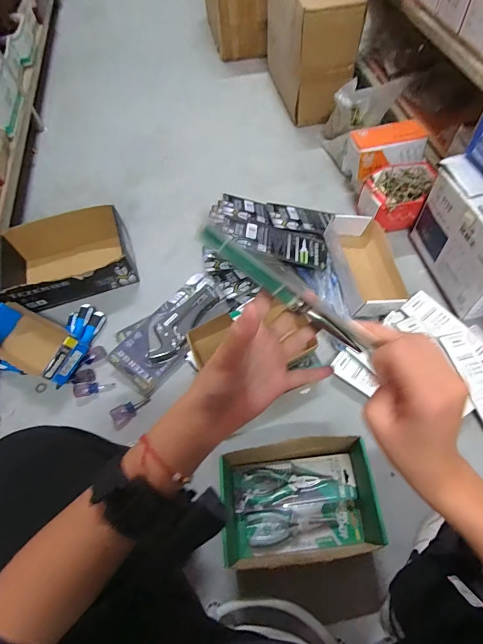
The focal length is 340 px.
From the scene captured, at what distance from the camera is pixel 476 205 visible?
657 mm

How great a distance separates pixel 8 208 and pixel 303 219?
2.619 feet

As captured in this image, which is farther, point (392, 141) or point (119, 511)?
point (392, 141)

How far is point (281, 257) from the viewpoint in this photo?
0.814 meters

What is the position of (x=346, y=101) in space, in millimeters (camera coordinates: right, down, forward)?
(321, -663, 1032)

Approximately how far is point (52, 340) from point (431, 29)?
4.032ft

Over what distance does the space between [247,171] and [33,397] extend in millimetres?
887

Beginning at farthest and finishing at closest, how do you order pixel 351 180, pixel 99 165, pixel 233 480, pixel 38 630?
pixel 99 165
pixel 351 180
pixel 233 480
pixel 38 630

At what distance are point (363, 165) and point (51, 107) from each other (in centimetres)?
117.1

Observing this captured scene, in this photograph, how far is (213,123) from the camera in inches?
50.16

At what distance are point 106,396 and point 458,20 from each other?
114.1 centimetres

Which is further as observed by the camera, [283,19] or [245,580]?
[283,19]

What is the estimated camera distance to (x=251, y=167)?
114.4 cm

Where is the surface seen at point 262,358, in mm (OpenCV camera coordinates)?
(18, 31, 275)

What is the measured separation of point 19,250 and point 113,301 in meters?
0.267

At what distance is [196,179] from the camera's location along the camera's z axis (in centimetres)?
110.0

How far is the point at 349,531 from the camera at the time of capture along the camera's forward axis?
1.921 feet

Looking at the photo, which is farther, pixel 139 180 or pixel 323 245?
pixel 139 180

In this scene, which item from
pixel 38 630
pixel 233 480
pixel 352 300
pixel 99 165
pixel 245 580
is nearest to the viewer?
pixel 38 630

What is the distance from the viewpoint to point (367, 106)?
3.324 feet

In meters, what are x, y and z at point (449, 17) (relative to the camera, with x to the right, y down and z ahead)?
(0.474, -0.687, 0.763)

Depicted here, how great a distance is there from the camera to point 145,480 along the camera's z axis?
23.8cm

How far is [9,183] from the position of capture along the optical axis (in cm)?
101.4
